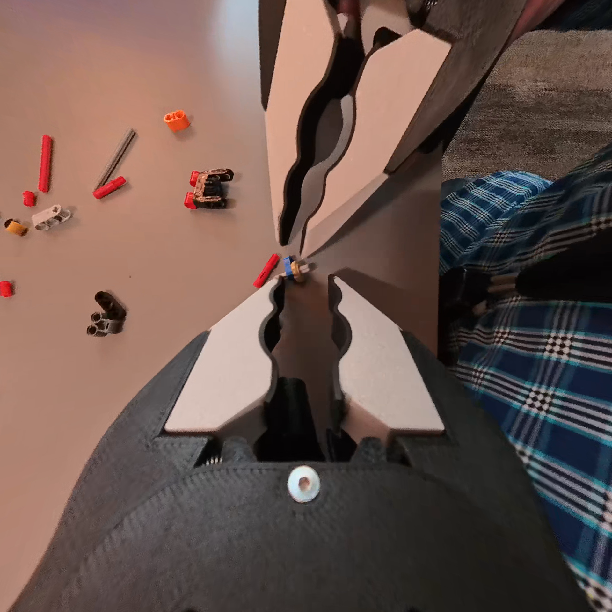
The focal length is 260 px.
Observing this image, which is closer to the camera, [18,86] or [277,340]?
[277,340]

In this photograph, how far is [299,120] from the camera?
0.114 meters

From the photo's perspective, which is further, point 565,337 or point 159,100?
point 159,100

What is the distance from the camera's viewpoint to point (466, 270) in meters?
0.141

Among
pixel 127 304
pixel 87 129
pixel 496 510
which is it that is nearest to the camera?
pixel 496 510

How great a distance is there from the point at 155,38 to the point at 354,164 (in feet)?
0.773

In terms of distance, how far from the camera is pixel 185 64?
20.2 cm

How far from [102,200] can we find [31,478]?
0.177 metres

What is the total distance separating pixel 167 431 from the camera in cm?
6.2

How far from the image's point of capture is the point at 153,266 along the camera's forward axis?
0.554ft

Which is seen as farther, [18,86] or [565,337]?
[18,86]

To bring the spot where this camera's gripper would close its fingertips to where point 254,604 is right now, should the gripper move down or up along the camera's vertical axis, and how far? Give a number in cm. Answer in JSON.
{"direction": "down", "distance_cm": 5.8}

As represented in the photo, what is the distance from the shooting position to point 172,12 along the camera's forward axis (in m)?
0.214

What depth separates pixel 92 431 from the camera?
0.150 meters

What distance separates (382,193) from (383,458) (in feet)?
0.515

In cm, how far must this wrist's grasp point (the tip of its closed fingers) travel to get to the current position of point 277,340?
5.2

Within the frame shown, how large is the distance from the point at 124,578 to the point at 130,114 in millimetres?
267

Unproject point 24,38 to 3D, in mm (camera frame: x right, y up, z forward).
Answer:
(-243, 232, 222)

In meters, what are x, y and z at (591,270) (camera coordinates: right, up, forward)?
(0.088, 0.011, 0.079)

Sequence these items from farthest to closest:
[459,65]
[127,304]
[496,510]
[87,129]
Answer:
[87,129] → [127,304] → [459,65] → [496,510]

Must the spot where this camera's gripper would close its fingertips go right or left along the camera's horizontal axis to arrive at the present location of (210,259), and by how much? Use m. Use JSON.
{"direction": "left", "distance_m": 0.062}

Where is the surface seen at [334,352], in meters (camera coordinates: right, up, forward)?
(0.017, -0.027, 0.149)

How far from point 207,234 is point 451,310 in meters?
0.159

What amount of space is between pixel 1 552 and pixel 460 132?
142.0 cm

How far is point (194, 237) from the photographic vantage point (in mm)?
171

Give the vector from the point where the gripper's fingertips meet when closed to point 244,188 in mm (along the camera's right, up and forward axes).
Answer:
(-42, 65, 24)

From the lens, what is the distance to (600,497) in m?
0.065
